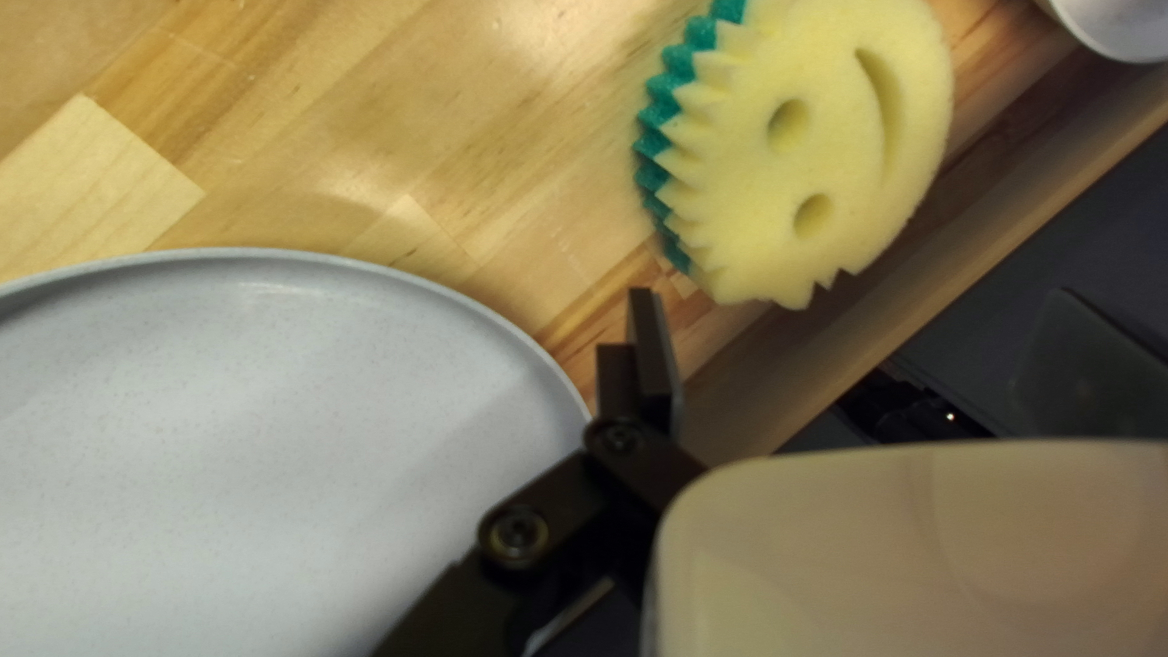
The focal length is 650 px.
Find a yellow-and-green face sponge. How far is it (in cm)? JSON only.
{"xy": [797, 115], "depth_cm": 19.3}
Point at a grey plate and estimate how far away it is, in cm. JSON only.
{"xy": [277, 411], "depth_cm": 20.9}
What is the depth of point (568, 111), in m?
0.20
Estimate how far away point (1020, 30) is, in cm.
25.7
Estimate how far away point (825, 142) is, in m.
0.20
